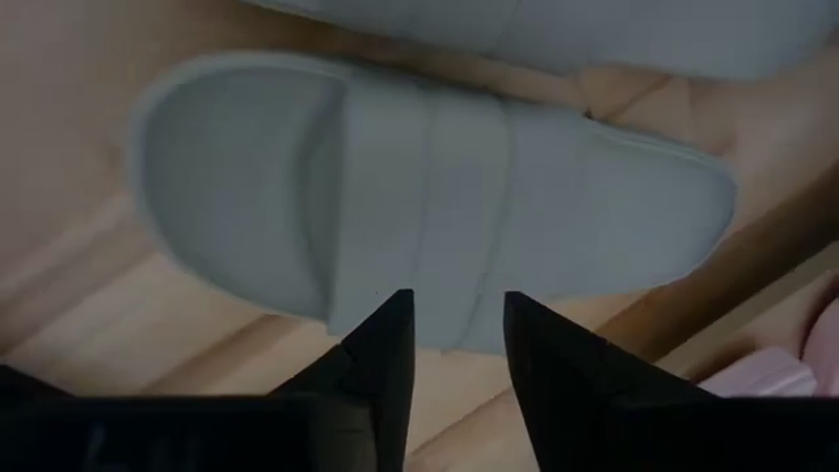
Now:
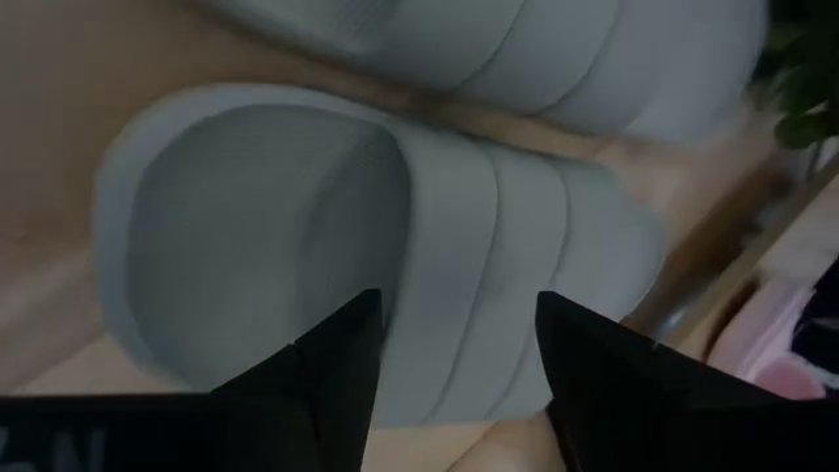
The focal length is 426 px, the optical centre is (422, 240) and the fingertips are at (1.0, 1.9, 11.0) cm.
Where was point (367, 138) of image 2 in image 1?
[335, 91]
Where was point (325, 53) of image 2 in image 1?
[285, 10]
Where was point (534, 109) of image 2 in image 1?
[485, 49]
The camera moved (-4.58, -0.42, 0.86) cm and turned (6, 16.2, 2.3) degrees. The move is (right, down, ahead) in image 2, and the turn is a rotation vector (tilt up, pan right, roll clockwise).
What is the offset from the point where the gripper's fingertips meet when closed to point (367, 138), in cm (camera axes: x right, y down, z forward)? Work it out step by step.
In image 1: (335, 91)
Lens distortion: small
Without the rotation = (335, 91) rotated by (-6, -16.2, -2.3) degrees = (197, 133)
Parallax in x = 197 - 367 = -170 px
Pixels from centre = 197 - 422 = -225 px
Depth = (focal length * move right - pixels from centre * move ahead) / parallax = (426 * (-4.58) - (-225) * 0.86) / (-170) = (-1951.08 - (-193.5)) / (-170) = -1757.58 / (-170) = 10.3 cm
Right of the camera = (x - centre x) * depth / focal length = (367 - 422) * 10.3 / 426 = -1.3 cm
Down from the camera = (y - centre y) * depth / focal length = (138 - 240) * 10.3 / 426 = -2.5 cm
Offset = (right, down, depth) - fingertips = (-1.3, -2.5, 10.3) - (1.0, 1.9, 11.0) = (-2.3, -4.4, -0.7) cm
Is that point where the fingertips would close? no
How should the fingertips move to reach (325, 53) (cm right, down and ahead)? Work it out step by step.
In image 1: (285, 10)
Lens distortion: small
Without the rotation = (285, 10) rotated by (-6, -16.2, -2.3) degrees = (137, 45)
Parallax in x = 137 - 325 = -188 px
Pixels from centre = 137 - 422 = -285 px
Depth = (focal length * move right - pixels from centre * move ahead) / parallax = (426 * (-4.58) - (-285) * 0.86) / (-188) = (-1951.08 - (-245.1)) / (-188) = -1705.98 / (-188) = 9.1 cm
Right of the camera = (x - centre x) * depth / focal length = (325 - 422) * 9.1 / 426 = -2.1 cm
Down from the camera = (y - centre y) * depth / focal length = (53 - 240) * 9.1 / 426 = -4.0 cm
Offset = (right, down, depth) - fingertips = (-2.1, -4.0, 9.1) - (1.0, 1.9, 11.0) = (-3.1, -5.9, -1.9) cm
Is that point where the fingertips would close? no
